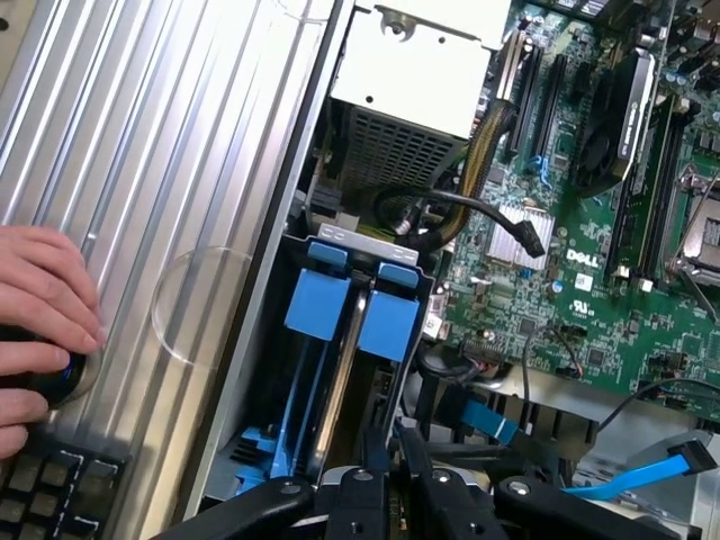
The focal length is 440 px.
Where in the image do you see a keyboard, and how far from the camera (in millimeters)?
[46,484], 288 millimeters

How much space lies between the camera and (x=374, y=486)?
0.337ft

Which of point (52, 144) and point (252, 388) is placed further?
point (52, 144)

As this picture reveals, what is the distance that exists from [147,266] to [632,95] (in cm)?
36.1

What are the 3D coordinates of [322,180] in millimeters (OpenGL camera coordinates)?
(-18, 46, -214)

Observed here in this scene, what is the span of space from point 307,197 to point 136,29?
0.276 m

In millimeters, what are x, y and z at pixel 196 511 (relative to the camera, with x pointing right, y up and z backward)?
(-60, -87, -162)

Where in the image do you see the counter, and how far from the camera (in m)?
(168,135), 0.351 m

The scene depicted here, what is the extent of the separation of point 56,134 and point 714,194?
20.75 inches

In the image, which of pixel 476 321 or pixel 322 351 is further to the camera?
pixel 476 321

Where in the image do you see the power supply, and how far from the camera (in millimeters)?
(417,68), 190 millimeters

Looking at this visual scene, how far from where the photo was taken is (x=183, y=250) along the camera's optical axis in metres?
0.343

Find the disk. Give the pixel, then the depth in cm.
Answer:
(388, 325), 18.7 cm

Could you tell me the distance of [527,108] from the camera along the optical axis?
0.342 metres

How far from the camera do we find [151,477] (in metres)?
0.324

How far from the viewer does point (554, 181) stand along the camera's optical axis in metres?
0.346

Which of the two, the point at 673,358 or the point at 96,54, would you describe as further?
the point at 96,54

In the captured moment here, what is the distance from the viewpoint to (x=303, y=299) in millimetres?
185

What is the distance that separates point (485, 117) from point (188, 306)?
9.81 inches

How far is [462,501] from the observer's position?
0.311 ft

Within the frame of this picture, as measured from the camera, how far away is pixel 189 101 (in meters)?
0.355
